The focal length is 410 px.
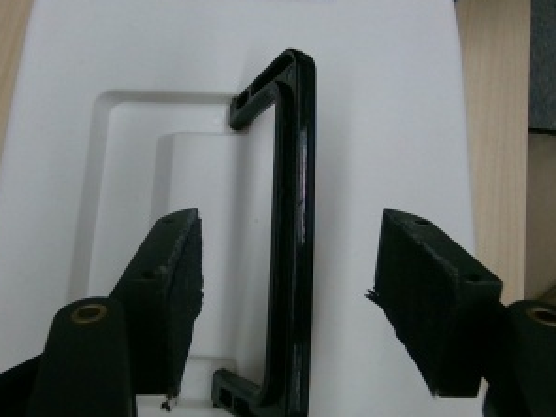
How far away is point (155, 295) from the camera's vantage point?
70 millimetres

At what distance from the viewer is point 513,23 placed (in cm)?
33.8

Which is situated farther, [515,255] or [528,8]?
[528,8]

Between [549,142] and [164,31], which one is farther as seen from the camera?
[549,142]

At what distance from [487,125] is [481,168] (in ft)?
0.12

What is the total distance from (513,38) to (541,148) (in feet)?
0.47

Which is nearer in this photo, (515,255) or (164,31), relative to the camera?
(164,31)

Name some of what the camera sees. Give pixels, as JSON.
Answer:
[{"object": "white lid", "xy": [381, 100]}, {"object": "black handle", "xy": [294, 221]}]

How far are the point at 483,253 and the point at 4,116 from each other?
1.213ft

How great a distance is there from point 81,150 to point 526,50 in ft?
1.11

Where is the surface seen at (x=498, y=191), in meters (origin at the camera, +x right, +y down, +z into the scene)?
(0.160, -0.012, 0.306)

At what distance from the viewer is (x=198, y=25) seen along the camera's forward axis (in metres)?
0.18

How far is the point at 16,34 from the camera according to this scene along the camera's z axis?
0.32m

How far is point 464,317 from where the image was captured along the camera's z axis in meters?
0.07

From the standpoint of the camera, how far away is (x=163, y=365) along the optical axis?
0.07 metres

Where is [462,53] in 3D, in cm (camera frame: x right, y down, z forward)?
(14.5, -12.2, 33.1)

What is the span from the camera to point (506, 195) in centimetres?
30.6

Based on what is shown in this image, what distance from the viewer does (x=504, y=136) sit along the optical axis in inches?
12.43
